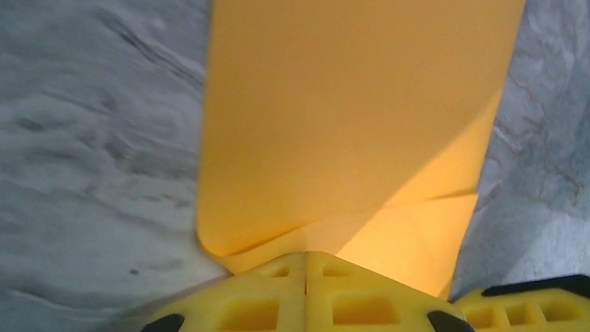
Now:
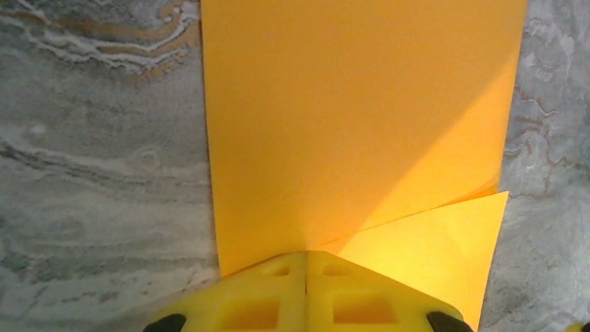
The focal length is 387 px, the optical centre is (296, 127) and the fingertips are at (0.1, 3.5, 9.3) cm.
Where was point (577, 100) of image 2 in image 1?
[572, 114]
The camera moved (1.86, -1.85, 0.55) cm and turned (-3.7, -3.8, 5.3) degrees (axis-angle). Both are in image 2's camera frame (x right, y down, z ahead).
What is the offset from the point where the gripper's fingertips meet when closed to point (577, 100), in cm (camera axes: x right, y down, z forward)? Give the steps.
Same point in image 1: (572, 114)
Lens distortion: small
Without the rotation = (572, 114) rotated by (3.7, 3.8, -5.3) degrees = (611, 59)
Shift in y = 59 - 100 = -41 px
Pixels from centre = 59 - 127 = -68 px
Depth = (focal length * move down - pixels from centre * move ahead) / shift = (387 * (-1.85) - (-68) * 0.55) / (-41) = (-715.95 - (-37.4)) / (-41) = -678.55 / (-41) = 16.5 cm
Right of the camera ≈ 12.1 cm
Down from the camera ≈ -1.2 cm
Offset = (right, down, depth) - fingertips = (12.1, -1.2, 16.5) - (0.1, 3.5, 9.3) = (12.0, -4.7, 7.2) cm
Between the fingers? no
